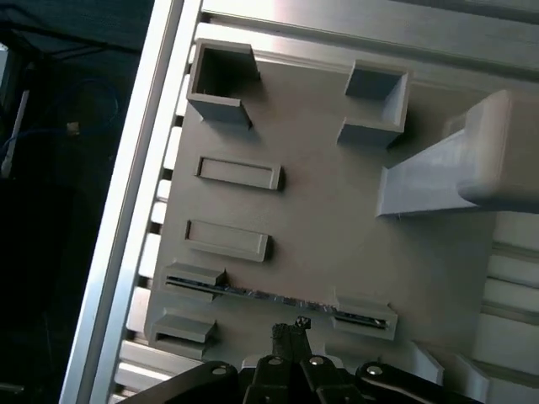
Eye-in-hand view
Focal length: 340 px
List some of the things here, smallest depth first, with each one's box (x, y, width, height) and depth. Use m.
- light gray plastic block: [378, 90, 161, 125]; 0.084 m
- light gray plastic block: [408, 342, 37, 43]; 0.195 m
- light gray plastic block: [332, 291, 66, 49]; 0.196 m
- light gray plastic block: [338, 61, 74, 87]; 0.203 m
- light gray plastic block: [151, 314, 65, 45]; 0.204 m
- light gray plastic block: [156, 263, 70, 39]; 0.207 m
- light gray plastic block: [187, 39, 72, 88]; 0.218 m
- light gray plastic block: [195, 156, 86, 34]; 0.221 m
- light gray plastic block: [184, 220, 86, 42]; 0.221 m
- light gray plastic block: [145, 61, 349, 308]; 0.223 m

